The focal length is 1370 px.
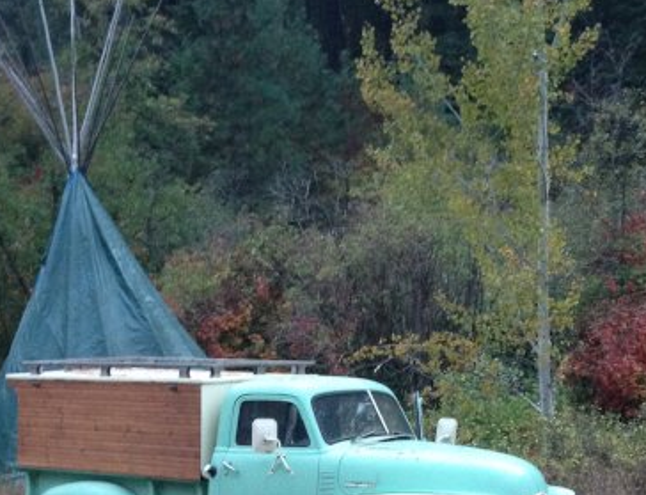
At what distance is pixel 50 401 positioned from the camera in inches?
472

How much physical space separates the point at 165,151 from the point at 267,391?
19142 millimetres

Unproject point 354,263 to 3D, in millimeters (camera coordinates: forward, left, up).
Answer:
(18487, -419, -216)

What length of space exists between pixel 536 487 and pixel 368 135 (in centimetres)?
2306

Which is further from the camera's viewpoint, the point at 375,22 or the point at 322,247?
the point at 375,22

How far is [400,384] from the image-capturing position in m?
17.9

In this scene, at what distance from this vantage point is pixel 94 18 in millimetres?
31662

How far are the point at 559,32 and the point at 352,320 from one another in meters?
5.73

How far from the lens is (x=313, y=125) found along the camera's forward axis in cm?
3209

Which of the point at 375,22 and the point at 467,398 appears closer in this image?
the point at 467,398

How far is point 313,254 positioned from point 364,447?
9.16 m

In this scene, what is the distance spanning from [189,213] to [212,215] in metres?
1.56

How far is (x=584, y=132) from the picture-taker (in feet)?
83.7

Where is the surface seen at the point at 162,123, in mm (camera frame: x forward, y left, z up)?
(29789, 3511, 2716)

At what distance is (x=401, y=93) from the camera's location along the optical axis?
1471cm

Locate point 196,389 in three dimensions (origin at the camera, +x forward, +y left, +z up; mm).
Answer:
(11116, 1035, -1159)

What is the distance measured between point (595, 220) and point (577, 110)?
5.26 m

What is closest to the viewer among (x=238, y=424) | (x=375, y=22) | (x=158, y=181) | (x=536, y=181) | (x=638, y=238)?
(x=238, y=424)

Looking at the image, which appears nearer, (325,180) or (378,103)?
(378,103)

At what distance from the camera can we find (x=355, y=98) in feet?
112

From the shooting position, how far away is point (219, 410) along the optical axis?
1123 cm

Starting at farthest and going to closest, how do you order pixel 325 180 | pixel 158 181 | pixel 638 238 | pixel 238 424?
1. pixel 325 180
2. pixel 158 181
3. pixel 638 238
4. pixel 238 424

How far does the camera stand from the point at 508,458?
33.3 ft
